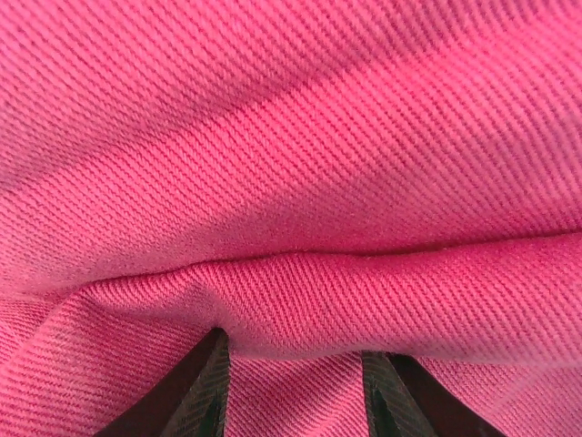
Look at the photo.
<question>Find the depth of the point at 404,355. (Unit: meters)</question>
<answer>Roughly 0.074 metres.</answer>
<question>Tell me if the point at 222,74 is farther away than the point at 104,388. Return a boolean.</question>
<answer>False</answer>
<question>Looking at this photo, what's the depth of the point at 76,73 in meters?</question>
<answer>Roughly 0.064 metres from the viewpoint.</answer>
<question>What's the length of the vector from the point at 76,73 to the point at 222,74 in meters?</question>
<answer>Around 0.026 metres, point to point.</answer>
